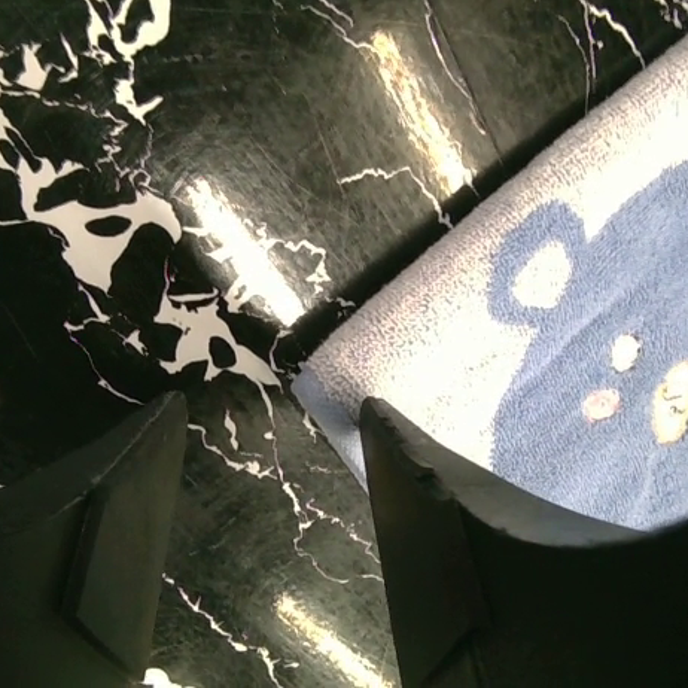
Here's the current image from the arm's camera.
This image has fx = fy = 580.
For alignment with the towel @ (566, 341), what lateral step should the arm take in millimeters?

right: 91 millimetres

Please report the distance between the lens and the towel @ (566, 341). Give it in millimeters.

179 millimetres

